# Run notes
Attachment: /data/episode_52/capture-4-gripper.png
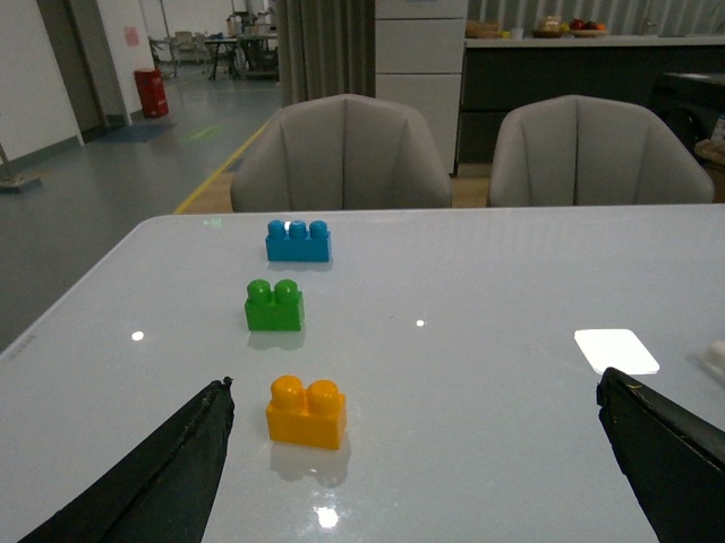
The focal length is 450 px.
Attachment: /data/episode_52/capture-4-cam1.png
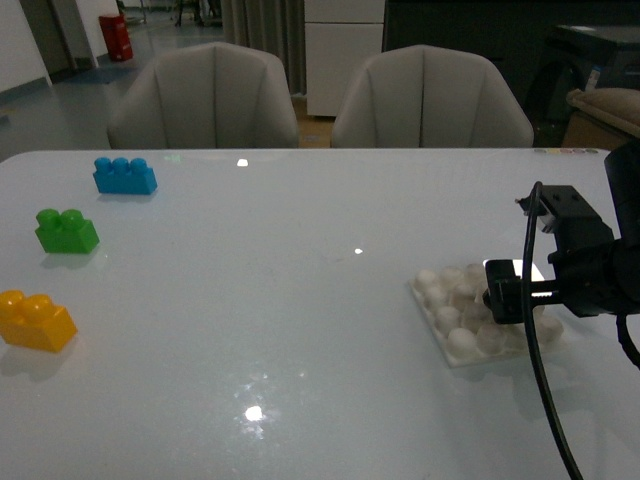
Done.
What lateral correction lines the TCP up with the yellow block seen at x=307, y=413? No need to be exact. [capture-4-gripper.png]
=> Left by 2 in
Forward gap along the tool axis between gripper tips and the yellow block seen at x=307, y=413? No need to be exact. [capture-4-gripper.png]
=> Around 8 in
